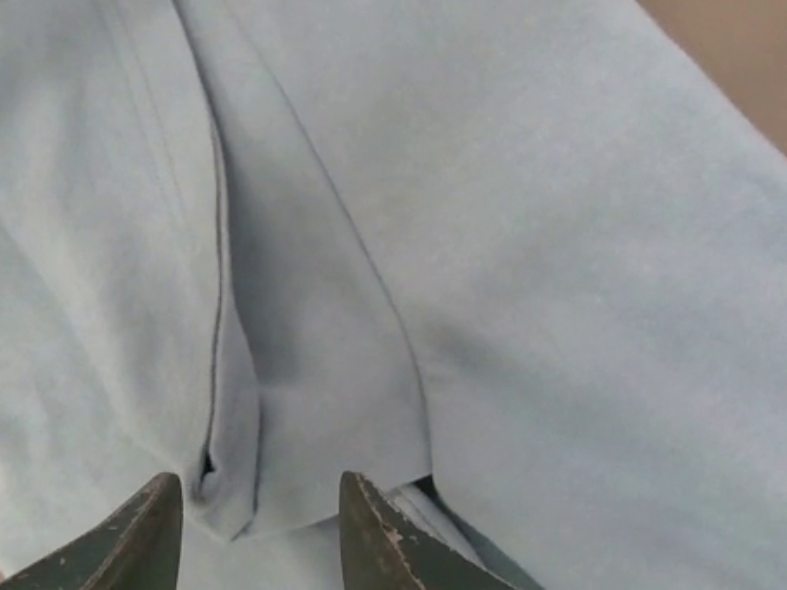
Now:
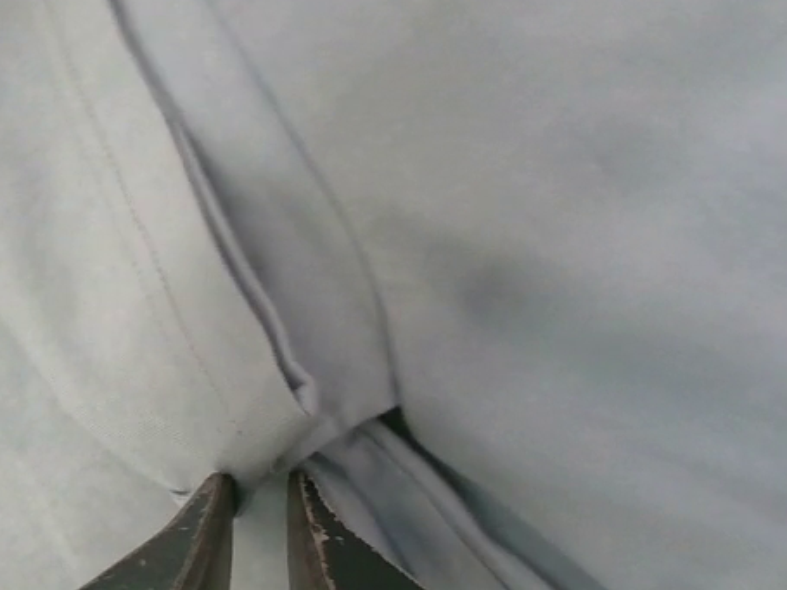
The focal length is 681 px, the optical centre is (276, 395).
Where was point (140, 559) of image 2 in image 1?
on the gripper
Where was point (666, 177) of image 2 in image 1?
[658, 312]
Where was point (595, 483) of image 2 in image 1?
[588, 548]
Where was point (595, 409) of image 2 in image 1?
[591, 489]
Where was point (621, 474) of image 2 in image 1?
[608, 543]
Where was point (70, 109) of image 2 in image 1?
[167, 196]
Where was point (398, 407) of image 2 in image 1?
[430, 475]
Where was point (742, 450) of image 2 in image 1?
[702, 532]
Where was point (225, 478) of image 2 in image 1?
on the gripper
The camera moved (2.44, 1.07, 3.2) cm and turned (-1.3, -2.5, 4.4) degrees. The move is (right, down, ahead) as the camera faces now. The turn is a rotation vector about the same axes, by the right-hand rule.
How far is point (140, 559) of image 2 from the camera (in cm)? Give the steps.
Same point in image 1: it moves with the camera, so can't triangulate
Depth by eye ≈ 9.5 cm
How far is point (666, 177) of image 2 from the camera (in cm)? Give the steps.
Same point in image 1: (658, 312)
Lens distortion: small
Corrected for the turn = (658, 312) rotated by (1.3, 2.5, -4.4) degrees = (691, 263)
Shift in y = 263 − 177 = 86 px
Pixels from centre = 263 − 395 = -132 px
Depth = (focal length × move down − pixels from centre × move ahead) ÷ shift = (681 × 1.07 − (-132) × 3.2) ÷ 86 = (728.67 − (-422.4)) ÷ 86 = 1151.07 ÷ 86 = 13.4 cm
